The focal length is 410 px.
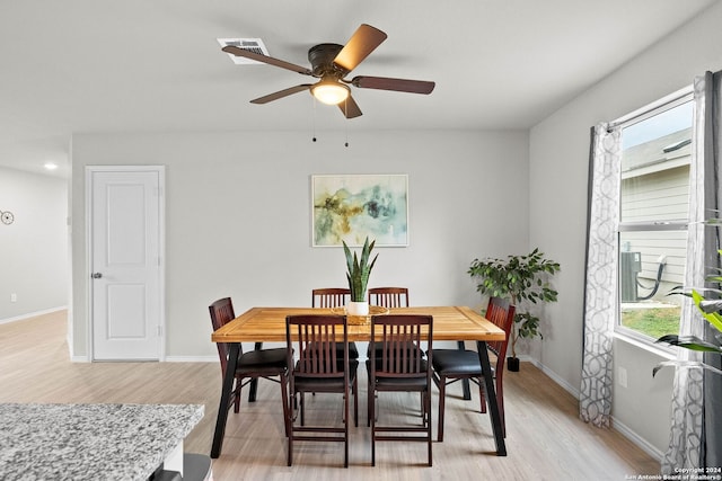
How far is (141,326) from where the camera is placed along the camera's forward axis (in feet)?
14.8

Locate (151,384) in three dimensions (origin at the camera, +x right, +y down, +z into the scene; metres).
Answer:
(-1.96, 1.35, 3.80)

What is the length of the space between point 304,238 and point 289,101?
1.51m

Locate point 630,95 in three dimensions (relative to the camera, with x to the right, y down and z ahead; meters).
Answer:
(1.84, -0.99, 2.77)

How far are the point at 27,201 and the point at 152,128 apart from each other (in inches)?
169

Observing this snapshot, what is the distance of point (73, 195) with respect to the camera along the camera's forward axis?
14.8 feet

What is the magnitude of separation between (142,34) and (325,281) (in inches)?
112

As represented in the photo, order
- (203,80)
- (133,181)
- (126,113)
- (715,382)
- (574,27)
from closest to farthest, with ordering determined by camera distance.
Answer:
(715,382) < (574,27) < (203,80) < (126,113) < (133,181)

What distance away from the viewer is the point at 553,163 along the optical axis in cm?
391

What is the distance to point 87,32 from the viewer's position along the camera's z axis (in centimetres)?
234

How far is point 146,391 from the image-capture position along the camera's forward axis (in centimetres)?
363

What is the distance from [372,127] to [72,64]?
2658mm

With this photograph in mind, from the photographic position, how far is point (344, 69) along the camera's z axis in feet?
7.50

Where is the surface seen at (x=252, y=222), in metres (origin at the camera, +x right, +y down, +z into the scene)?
(-1.21, -0.20, 4.51)

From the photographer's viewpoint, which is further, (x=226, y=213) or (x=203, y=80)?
(x=226, y=213)

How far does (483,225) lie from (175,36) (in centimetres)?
340

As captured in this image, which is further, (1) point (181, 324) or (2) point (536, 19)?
(1) point (181, 324)

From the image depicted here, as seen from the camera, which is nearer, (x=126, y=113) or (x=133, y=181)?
(x=126, y=113)

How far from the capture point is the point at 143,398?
347 cm

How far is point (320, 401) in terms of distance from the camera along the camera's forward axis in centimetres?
343

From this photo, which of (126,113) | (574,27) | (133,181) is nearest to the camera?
(574,27)

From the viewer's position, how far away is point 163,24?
2273 millimetres

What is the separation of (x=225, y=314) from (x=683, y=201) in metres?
3.15
